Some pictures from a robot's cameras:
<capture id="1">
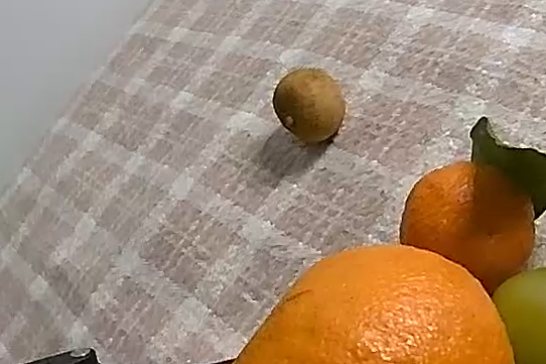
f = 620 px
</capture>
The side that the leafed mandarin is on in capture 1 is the right.
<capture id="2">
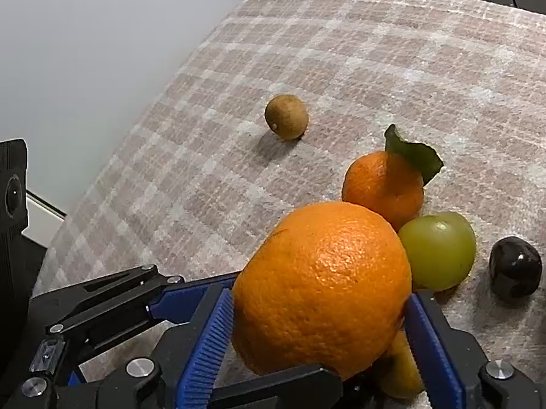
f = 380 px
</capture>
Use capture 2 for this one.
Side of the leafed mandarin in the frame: right.
